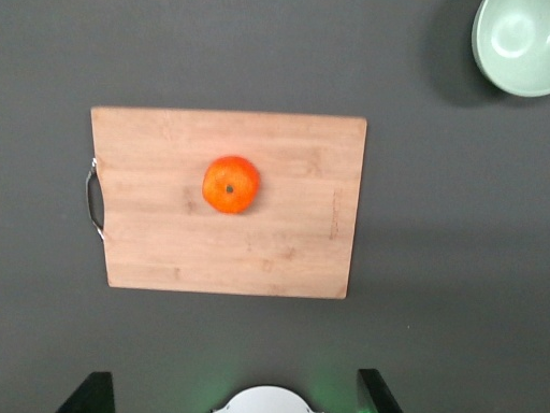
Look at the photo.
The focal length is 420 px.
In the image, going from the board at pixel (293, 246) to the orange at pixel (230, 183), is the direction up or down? Up.
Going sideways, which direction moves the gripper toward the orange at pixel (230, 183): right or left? Left.
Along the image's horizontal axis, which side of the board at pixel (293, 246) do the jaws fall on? Left.
